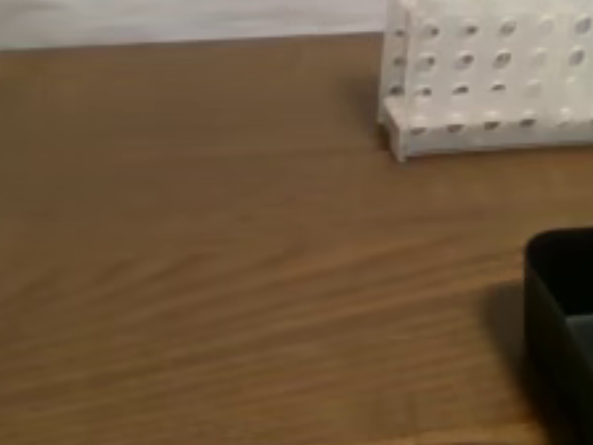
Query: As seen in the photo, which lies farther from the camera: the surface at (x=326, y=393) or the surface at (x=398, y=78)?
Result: The surface at (x=398, y=78).
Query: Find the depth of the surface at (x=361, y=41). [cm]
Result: 63.4 cm.
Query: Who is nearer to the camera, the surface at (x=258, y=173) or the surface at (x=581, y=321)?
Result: The surface at (x=581, y=321).
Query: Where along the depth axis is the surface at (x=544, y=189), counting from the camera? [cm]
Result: 47.8 cm.
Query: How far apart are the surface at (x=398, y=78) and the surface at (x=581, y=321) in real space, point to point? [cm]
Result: 17.8 cm.
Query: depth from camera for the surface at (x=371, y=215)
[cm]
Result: 45.0 cm.
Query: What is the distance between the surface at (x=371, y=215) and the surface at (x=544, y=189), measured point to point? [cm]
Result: 10.2 cm.
